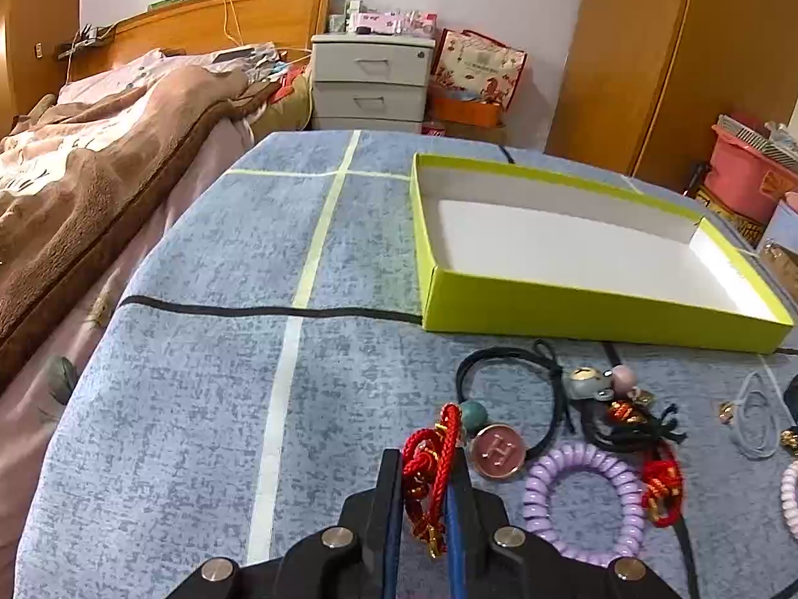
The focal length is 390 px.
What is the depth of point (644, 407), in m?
0.155
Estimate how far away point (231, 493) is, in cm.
11.6
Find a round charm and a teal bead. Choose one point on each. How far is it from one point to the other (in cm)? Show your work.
Round charm: at (499, 448), depth ≈ 13.6 cm
Teal bead: at (475, 416), depth ≈ 14.1 cm
Offset in the image plane ≈ 1.4 cm
Depth offset = 14.1 − 13.6 = 0.5 cm
Straight-line distance = √(offset in the image plane² + depth offset²) = √(1.4² + 0.5²) = 1.5 cm
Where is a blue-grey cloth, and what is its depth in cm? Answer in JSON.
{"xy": [151, 468], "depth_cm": 11.4}
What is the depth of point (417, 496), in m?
0.106
